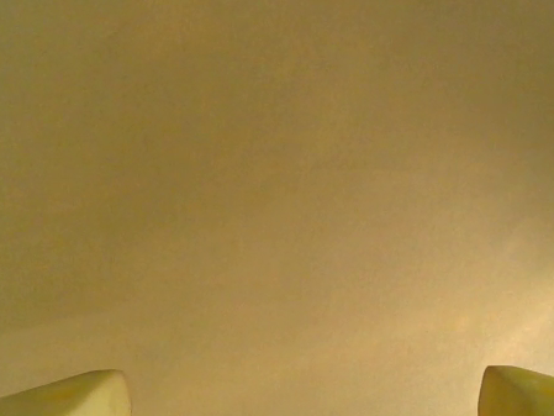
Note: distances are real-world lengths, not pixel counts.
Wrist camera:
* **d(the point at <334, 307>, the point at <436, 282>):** 1.2 inches
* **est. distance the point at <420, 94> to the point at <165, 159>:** 2.3 inches
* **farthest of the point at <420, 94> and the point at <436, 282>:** the point at <436, 282>
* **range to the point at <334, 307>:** 5.0 inches
